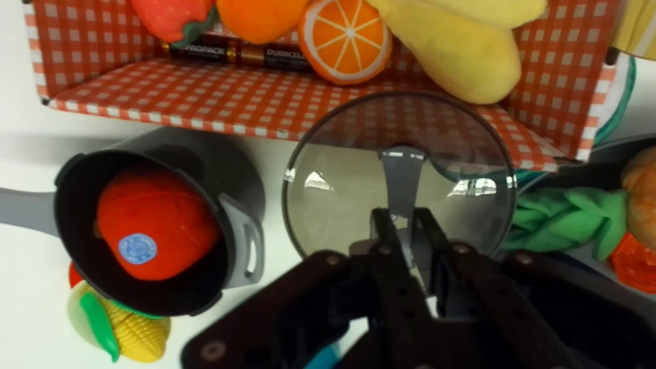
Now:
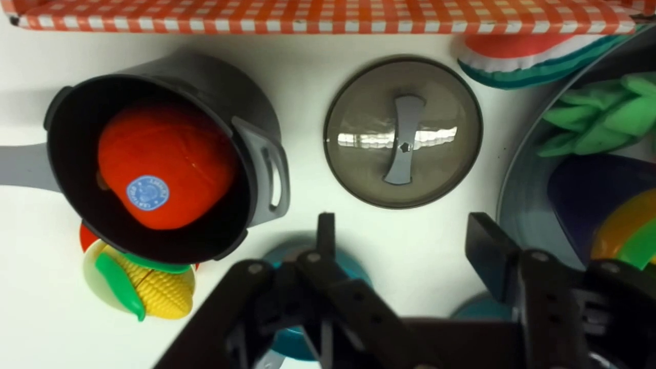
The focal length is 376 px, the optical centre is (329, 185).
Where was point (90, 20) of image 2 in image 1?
[108, 109]
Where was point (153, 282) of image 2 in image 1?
[131, 325]
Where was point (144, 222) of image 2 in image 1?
[131, 273]
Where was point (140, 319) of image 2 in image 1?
[114, 359]
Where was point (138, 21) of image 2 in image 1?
[148, 114]
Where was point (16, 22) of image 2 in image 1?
[46, 103]
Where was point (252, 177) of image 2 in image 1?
[231, 247]
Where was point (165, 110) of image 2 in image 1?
[163, 176]
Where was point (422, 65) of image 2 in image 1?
hidden
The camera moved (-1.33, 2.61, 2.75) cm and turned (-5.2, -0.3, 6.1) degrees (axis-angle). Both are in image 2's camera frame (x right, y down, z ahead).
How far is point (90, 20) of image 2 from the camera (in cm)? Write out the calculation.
In image 1: (108, 109)
Lens distortion: small
Corrected for the turn = (108, 109) rotated by (5.2, 0.3, -6.1) degrees = (98, 98)
Shift in y = 98 - 20 = 78 px
Pixels from centre = 98 - 185 = -87 px
Depth = (focal length * move down - pixels from centre * move ahead) / shift = (376 * 2.61 - (-87) * 2.75) / 78 = (981.36 - (-239.25)) / 78 = 1220.61 / 78 = 15.6 cm
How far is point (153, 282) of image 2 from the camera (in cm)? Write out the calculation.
In image 1: (131, 325)
Lens distortion: small
Corrected for the turn = (131, 325) rotated by (5.2, 0.3, -6.1) degrees = (153, 306)
Shift in y = 306 - 282 = 24 px
Pixels from centre = 306 - 185 = 121 px
Depth = (focal length * move down - pixels from centre * move ahead) / shift = (376 * 2.61 - 121 * 2.75) / 24 = (981.36 - 332.75) / 24 = 648.61 / 24 = 27.0 cm
